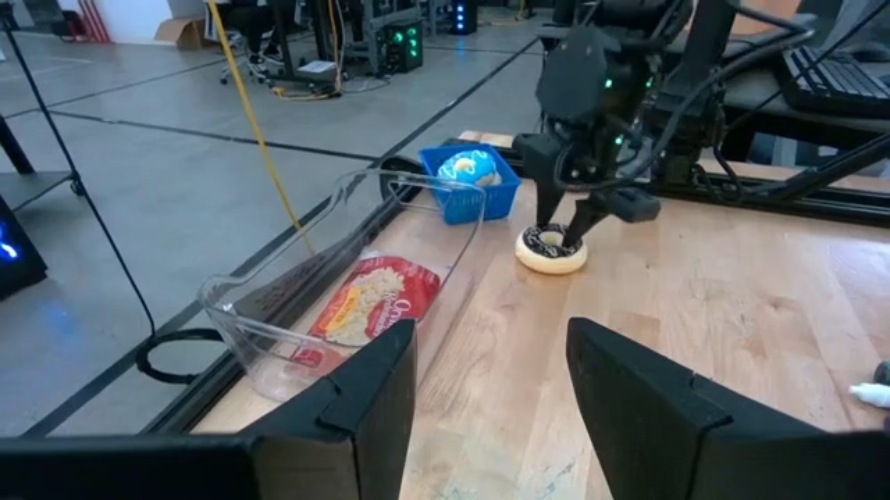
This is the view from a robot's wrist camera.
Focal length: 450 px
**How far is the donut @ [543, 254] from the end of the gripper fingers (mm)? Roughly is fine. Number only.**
414

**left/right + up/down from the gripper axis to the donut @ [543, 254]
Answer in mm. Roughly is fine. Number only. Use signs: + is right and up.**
[95, -120]

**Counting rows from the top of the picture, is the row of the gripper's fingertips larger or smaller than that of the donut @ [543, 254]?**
larger

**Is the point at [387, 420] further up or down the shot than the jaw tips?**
down

